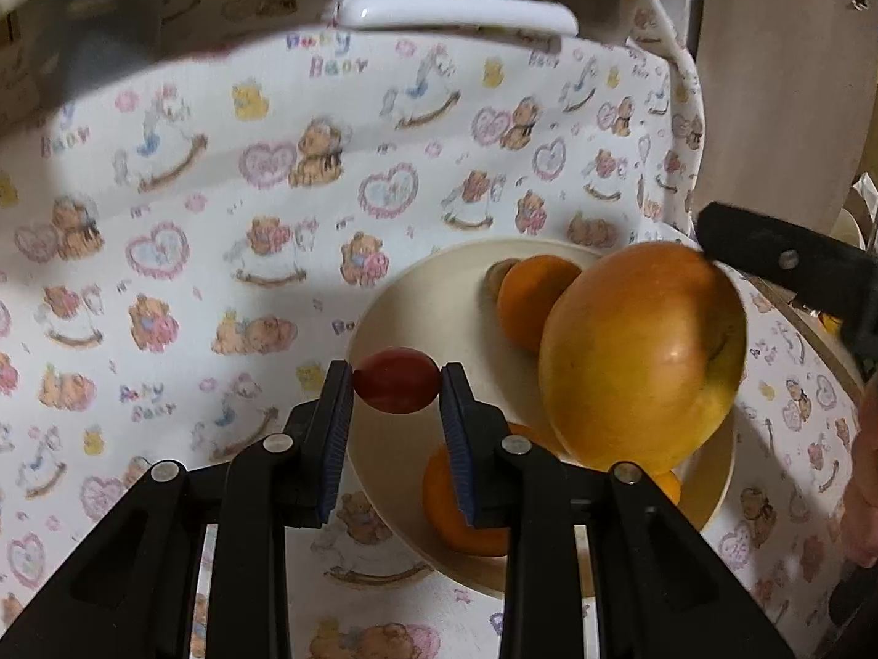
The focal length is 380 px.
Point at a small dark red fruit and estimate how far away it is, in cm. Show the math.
Location: (395, 379)
Opposite edges: (396, 347), (396, 413)
Size in the image = 413 - 347 = 66 px
Actual size ≈ 2.2 cm
Depth = focal length · actual size / size in the image = 380 · 2.2 / 66 = 12.7 cm
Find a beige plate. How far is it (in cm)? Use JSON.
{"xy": [436, 309], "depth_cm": 19.7}
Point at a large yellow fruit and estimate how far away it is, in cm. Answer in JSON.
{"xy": [645, 337], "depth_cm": 8.7}
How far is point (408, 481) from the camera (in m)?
0.128
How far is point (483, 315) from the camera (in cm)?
20.1
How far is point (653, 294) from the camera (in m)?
0.090
